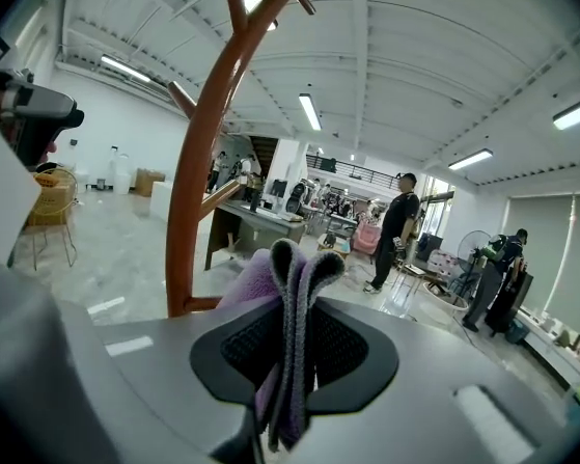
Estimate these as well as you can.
| the cloth @ (290, 304) z-depth | 0.1 m |
| depth to pixel (344, 141) | 3.4 m |
| camera depth of pixel (279, 157) | 4.6 m |
| farther from lens, the pole @ (204, 157) or pixel (161, 156) | Pixel (161, 156) |
